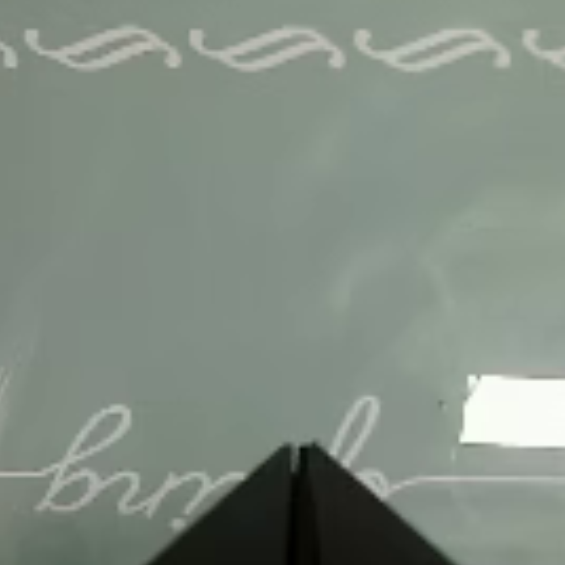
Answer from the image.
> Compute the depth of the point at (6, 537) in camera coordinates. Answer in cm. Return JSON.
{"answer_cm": 29.6}
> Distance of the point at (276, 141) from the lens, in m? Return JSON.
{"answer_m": 0.238}
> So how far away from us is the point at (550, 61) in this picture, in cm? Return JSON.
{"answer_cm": 22.7}
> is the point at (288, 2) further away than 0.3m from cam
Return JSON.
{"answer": false}
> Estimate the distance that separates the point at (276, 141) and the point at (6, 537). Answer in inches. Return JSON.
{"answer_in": 6.0}
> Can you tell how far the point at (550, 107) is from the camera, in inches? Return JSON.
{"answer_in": 9.1}
